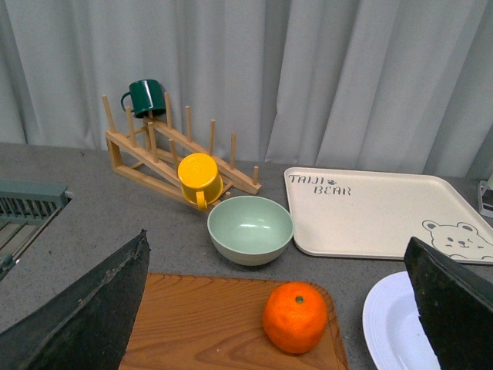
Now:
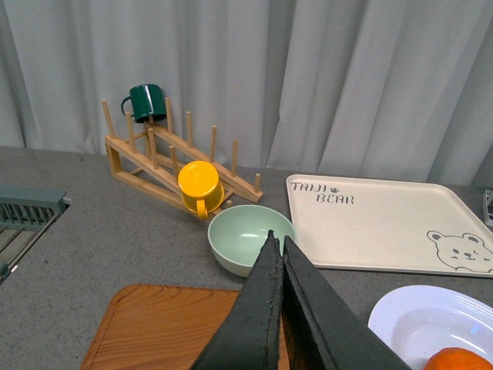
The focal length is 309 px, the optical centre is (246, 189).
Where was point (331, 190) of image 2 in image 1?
[328, 182]
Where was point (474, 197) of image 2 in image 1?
[469, 188]
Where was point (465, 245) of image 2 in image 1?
[459, 234]
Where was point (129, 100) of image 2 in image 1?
[129, 95]
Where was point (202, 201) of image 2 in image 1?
[201, 192]
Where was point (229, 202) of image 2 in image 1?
[228, 193]
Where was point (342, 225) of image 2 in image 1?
[339, 215]
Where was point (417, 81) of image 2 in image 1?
[412, 74]
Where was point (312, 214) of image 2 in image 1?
[309, 205]
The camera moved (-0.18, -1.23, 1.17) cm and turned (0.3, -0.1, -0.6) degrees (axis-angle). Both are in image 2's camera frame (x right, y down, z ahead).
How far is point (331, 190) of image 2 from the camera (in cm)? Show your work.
In image 1: (328, 182)
Lens distortion: small
Without the rotation = (328, 182) rotated by (-0.3, 0.1, 0.6) degrees = (329, 184)
Shift in y = 184 − 190 = -6 px, too small to triangulate
Estimated depth ≈ 69.3 cm
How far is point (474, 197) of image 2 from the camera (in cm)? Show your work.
In image 1: (469, 188)
Lens distortion: small
Without the rotation = (469, 188) rotated by (-0.3, 0.1, 0.6) degrees = (470, 192)
Shift in y = 192 − 197 = -5 px, too small to triangulate
Estimated depth ≈ 71.4 cm
